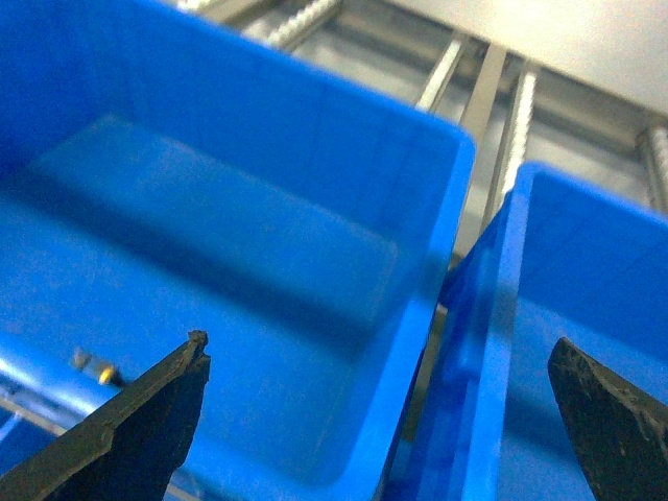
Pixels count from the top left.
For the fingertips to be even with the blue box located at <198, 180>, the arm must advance 38.0 cm.
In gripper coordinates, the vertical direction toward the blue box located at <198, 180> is down.
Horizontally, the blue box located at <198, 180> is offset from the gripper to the left.
